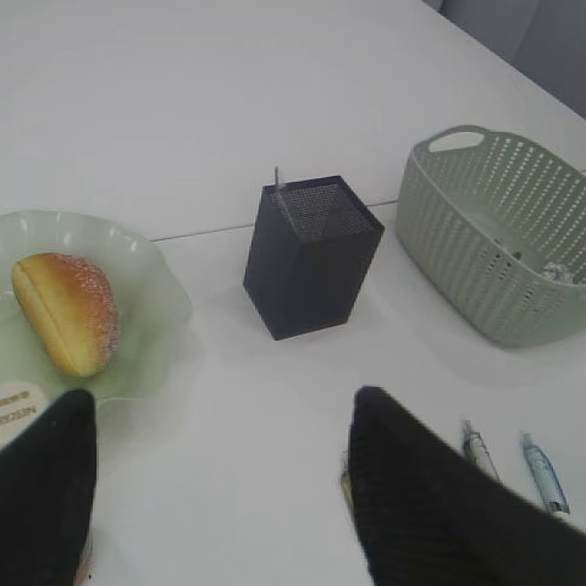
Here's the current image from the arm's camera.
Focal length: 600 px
> Would you mind estimating how wide the black pen holder is (mm)? Just the number.
95
